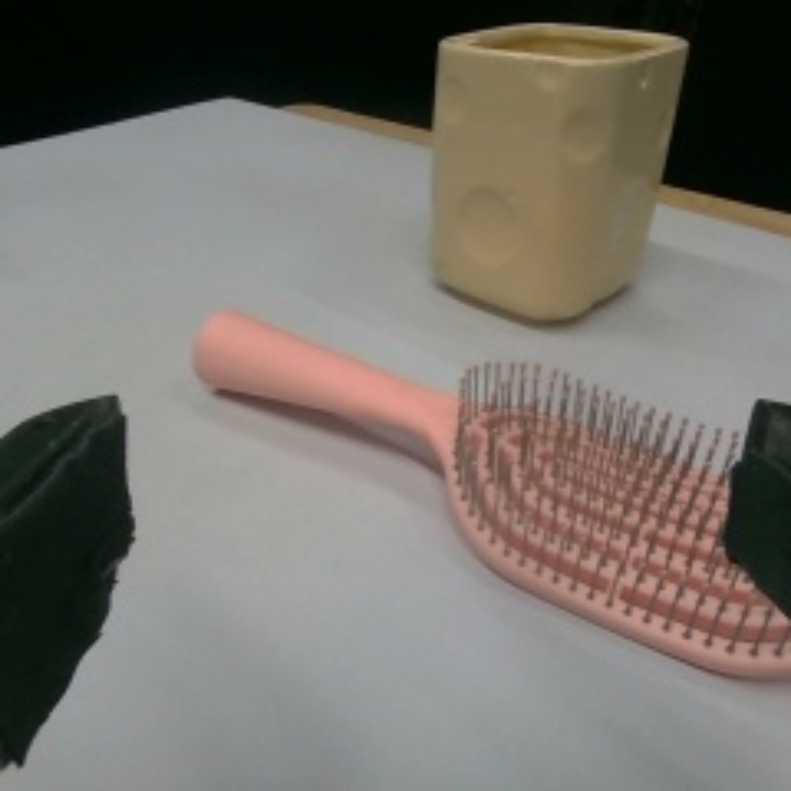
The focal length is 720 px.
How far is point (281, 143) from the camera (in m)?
0.563
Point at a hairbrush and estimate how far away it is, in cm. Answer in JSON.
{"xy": [585, 476], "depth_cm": 20.2}
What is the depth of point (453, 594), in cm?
19.6
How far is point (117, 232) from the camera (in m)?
0.415
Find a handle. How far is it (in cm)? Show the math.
Location: (252, 357)
Opposite edges: (315, 406), (334, 350)
Apparent size = √((334 - 315)² + (406 - 350)²) = 59 px
True size ≈ 2.0 cm
Depth = focal length × true size / apparent size = 720 × 2.0 / 59 = 24.4 cm
